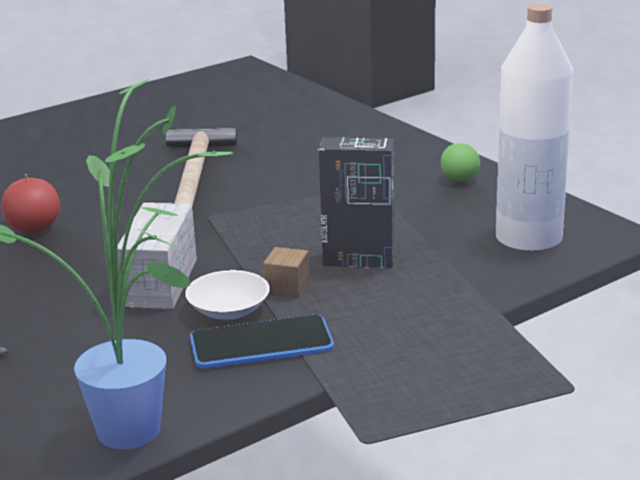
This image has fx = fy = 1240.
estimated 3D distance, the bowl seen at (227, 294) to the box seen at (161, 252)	10 centimeters
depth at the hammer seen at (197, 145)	190 centimeters
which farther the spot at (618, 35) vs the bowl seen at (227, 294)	the spot at (618, 35)
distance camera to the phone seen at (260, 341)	141 centimeters
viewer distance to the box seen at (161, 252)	147 centimeters
